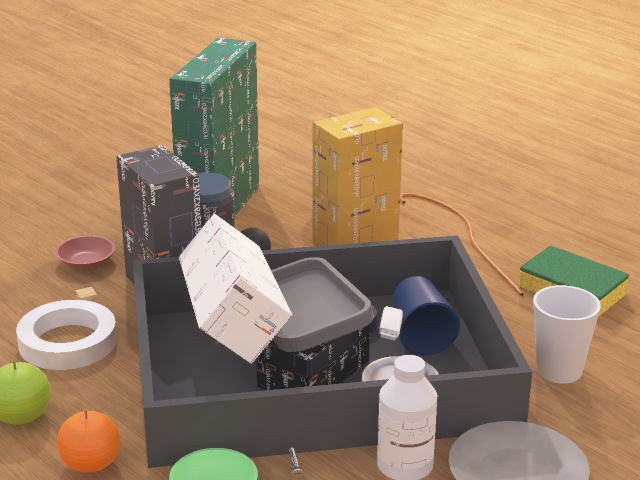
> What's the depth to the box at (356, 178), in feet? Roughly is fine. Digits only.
5
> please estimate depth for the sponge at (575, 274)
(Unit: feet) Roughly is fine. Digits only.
5
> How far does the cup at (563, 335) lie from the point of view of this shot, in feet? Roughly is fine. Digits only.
5
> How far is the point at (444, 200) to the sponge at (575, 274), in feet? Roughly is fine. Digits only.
1
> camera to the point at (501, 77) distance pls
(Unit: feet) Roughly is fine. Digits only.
7
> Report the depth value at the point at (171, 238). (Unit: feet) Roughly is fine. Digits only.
5
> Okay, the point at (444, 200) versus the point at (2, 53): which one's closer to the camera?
point at (444, 200)
